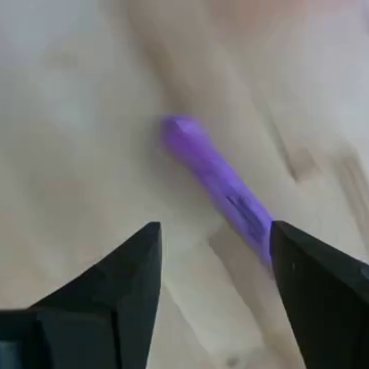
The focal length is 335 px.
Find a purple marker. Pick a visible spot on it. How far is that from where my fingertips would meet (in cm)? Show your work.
Where the fingertips would meet: pixel (223, 238), depth ≈ 10.9 cm
Purple marker: pixel (217, 189), depth ≈ 17.7 cm
Forward = object depth − fingertip depth = 17.7 − 10.9 = 6.8 cm
Right of the fingertips ≈ 0.4 cm
Down from the fingertips ≈ -1.4 cm
Straight-line distance = √(forward² + right² + down²) = √(6.8² + 0.4² + (-1.4)²) = 7.0 cm
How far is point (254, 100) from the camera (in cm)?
17.6
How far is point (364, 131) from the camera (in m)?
0.195
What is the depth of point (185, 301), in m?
0.181
